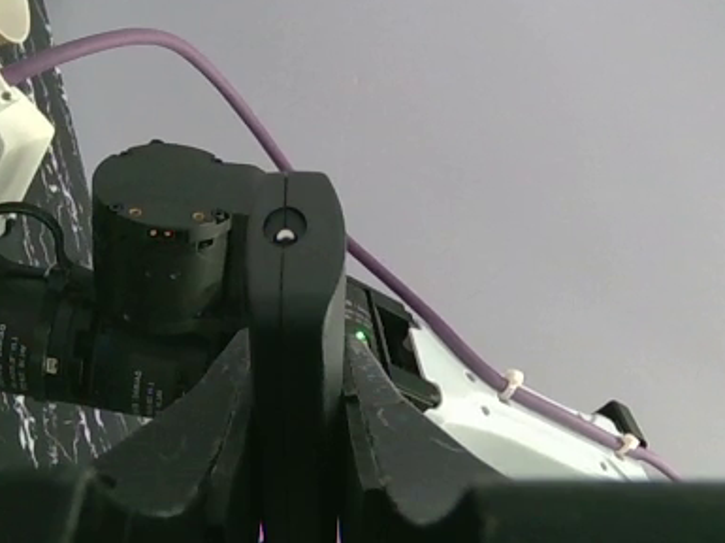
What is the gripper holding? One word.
Nothing

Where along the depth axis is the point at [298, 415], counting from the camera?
10.1 centimetres.

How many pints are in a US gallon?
There are 8 US pints in a US gallon.

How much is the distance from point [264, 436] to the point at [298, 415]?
0.7 centimetres.

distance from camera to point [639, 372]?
87.2 centimetres.

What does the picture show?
Black and white robot arm parts with a purple cable running along them, in front of a plain grey background and a dark marbled surface.

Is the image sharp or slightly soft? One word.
Soft

